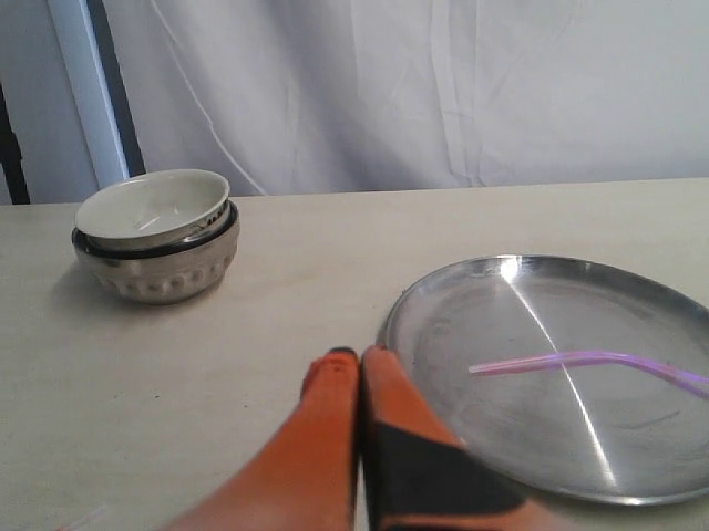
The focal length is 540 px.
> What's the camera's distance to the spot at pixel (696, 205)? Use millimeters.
645 millimeters.
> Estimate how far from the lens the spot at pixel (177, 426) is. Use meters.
0.362 meters.
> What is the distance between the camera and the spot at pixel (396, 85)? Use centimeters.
71.0 centimeters.
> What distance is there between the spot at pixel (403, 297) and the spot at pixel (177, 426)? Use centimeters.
20.5 centimeters.
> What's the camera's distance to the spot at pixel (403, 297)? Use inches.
18.4 inches.
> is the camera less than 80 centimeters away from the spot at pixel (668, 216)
Yes.
